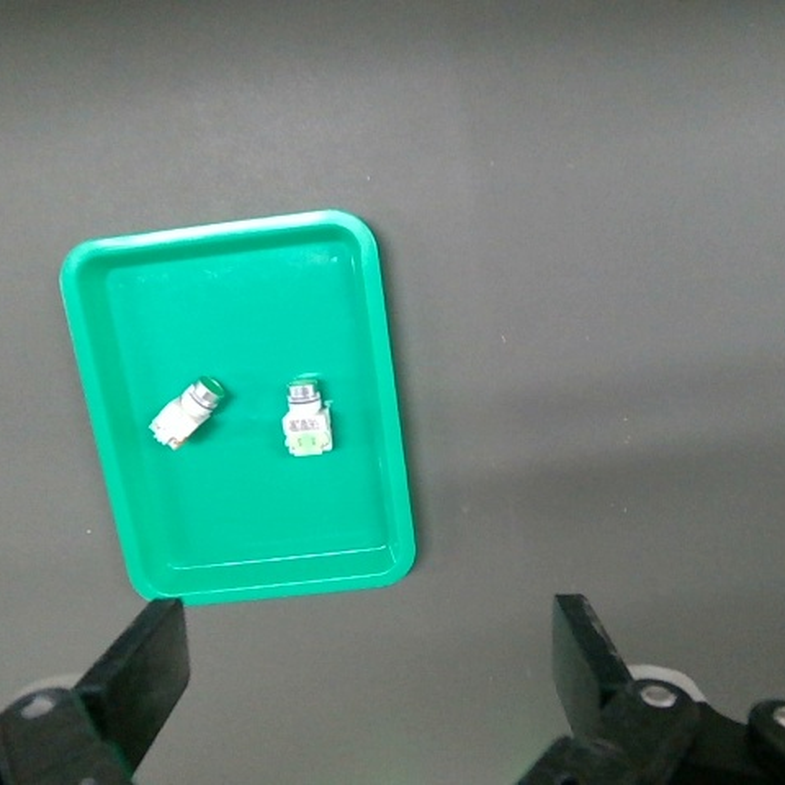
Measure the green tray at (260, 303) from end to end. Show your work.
Real span ~ 33.0 cm
Endpoints: (214, 226), (261, 597)
Apparent span = sqrt((261 - 214)**2 + (597 - 226)**2) = 374 px
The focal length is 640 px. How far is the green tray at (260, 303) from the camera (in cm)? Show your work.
Depth = focal length * real span / apparent span = 640 * 33.0 / 374 = 56.5 cm
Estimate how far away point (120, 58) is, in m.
0.505
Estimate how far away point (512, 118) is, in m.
0.511
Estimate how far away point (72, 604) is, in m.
0.613
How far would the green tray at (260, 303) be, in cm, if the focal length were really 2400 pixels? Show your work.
Depth = focal length * real span / apparent span = 2400 * 33.0 / 374 = 211.8 cm
